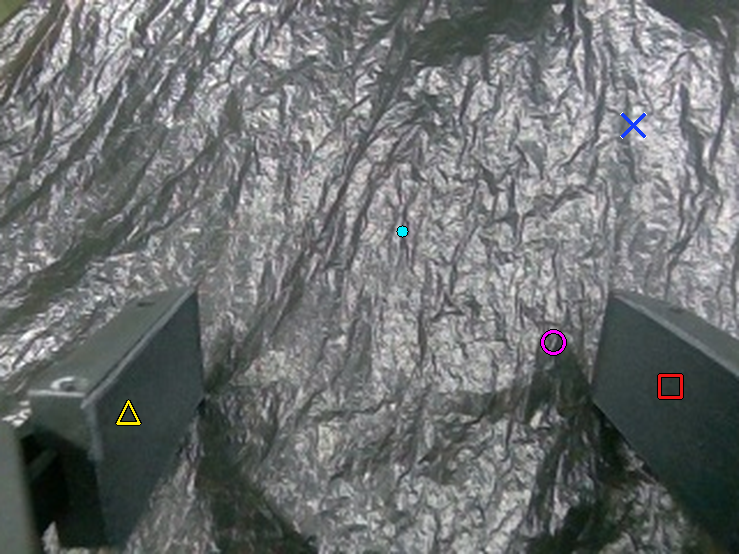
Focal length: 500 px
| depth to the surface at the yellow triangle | 6.6cm. |
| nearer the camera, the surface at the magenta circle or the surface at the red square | The surface at the red square. |
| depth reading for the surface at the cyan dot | 12.5cm. |
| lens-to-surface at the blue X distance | 14.2cm. |
